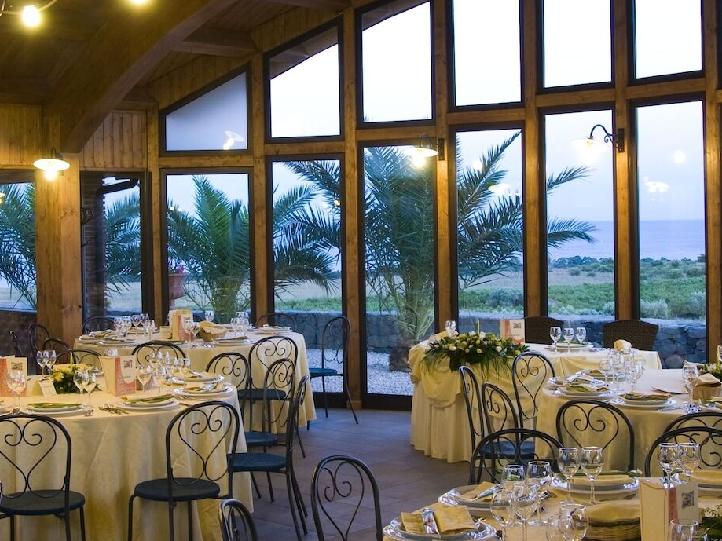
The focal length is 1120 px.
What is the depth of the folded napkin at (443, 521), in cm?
368.0
